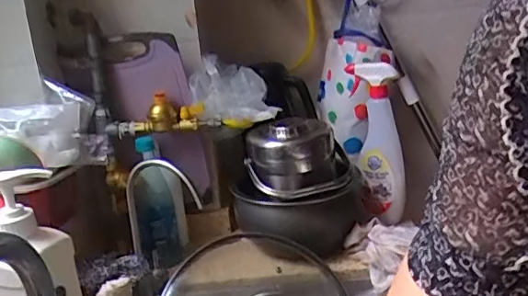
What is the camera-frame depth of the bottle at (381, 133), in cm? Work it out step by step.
Opposite edges: (371, 62), (389, 225)
Actual span across the line of sight ≈ 30.7 cm
Span in the image = √((389 − 371)² + (225 − 62)²) = 164 px
Focal length ≈ 520 px
Depth = focal length × actual span / span in the image = 520 × 30.7 / 164 = 97.3 cm
